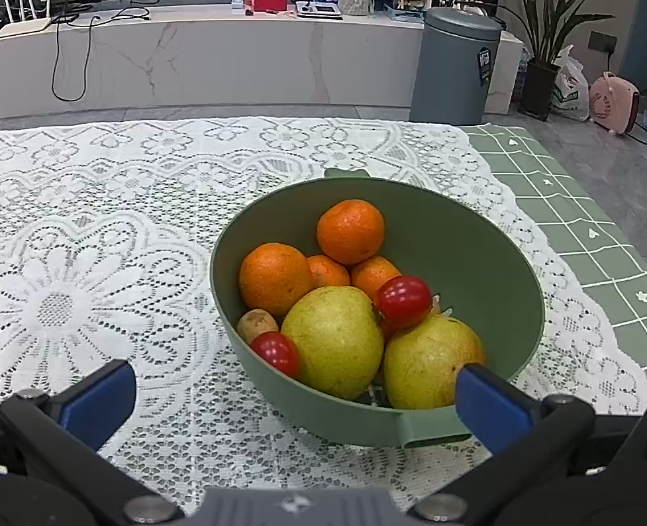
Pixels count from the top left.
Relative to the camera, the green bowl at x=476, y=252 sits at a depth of 33.8 centimeters.
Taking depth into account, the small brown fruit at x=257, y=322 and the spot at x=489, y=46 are 138.8 centimeters apart.
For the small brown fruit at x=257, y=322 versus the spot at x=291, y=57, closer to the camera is the small brown fruit at x=257, y=322.
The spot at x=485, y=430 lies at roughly 11.4 centimeters from the camera.
